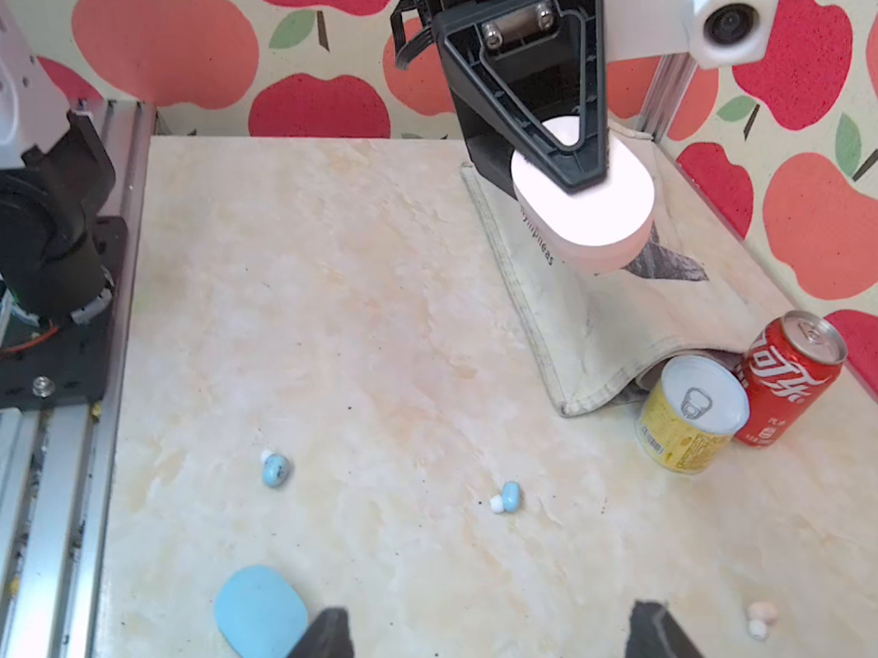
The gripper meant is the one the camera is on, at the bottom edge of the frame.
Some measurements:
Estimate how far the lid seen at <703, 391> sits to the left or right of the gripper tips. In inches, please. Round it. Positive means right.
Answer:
7
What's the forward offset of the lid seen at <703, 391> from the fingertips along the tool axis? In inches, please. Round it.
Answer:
13
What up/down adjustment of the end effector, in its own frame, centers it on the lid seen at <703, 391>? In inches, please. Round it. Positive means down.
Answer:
6
